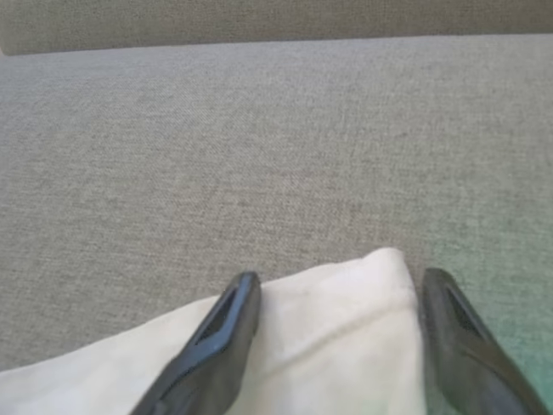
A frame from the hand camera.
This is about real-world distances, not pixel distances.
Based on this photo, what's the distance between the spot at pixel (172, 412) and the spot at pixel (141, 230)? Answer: 0.070m
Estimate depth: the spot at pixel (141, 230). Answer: 0.130m
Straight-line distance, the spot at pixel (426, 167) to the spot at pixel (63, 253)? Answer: 0.110m
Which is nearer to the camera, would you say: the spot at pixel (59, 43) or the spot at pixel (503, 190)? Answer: the spot at pixel (503, 190)
